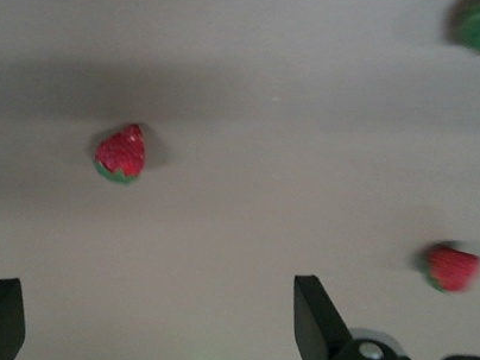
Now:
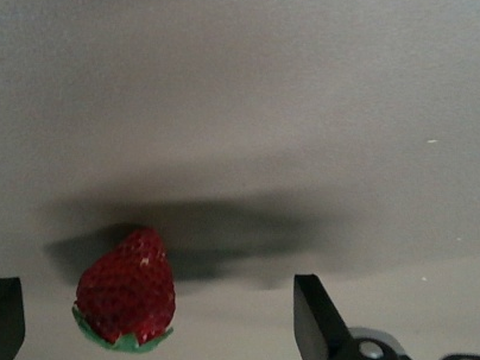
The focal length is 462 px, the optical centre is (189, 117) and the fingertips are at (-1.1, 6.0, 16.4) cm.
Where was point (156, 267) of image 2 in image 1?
[140, 142]
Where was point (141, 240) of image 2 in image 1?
[135, 128]
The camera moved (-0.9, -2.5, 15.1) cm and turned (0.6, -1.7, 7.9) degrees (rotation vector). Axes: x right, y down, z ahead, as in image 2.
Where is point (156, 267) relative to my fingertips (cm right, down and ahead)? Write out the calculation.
In image 1: (140, 142)
Lens distortion: small
With the camera's turn undone = (140, 142) rotated by (-0.6, 1.7, -7.9) degrees = (158, 152)
Shift in y = 152 - 267 = -115 px
Pixels from centre = 152 - 117 = 35 px
Depth = (focal length * move down - pixels from centre * move ahead) / shift = (462 * (-2.5) - 35 * 15.1) / (-115) = (-1155 - 528.5) / (-115) = -1683.5 / (-115) = 14.6 cm
Right of the camera = (x - centre x) * depth / focal length = (156 - 189) * 14.6 / 462 = -1.0 cm
Down from the camera = (y - centre y) * depth / focal length = (267 - 117) * 14.6 / 462 = 4.7 cm
From the fingertips = (right, down, depth) - fingertips = (-1.0, 4.7, 14.6) - (-1.1, 6.0, 16.4) = (0.1, -1.3, -1.8) cm
Between the fingers? maybe
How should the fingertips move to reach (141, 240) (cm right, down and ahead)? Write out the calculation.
In image 1: (135, 128)
Lens distortion: small
With the camera's turn undone = (135, 128) rotated by (-0.6, 1.7, -7.9) degrees = (151, 139)
Shift in y = 139 - 240 = -101 px
Pixels from centre = 139 - 117 = 22 px
Depth = (focal length * move down - pixels from centre * move ahead) / shift = (462 * (-2.5) - 22 * 15.1) / (-101) = (-1155 - 332.2) / (-101) = -1487.2 / (-101) = 14.7 cm
Right of the camera = (x - centre x) * depth / focal length = (141 - 189) * 14.7 / 462 = -1.5 cm
Down from the camera = (y - centre y) * depth / focal length = (240 - 117) * 14.7 / 462 = 3.9 cm
From the fingertips = (right, down, depth) - fingertips = (-1.5, 3.9, 14.7) - (-1.1, 6.0, 16.4) = (-0.4, -2.1, -1.7) cm
Between the fingers? no
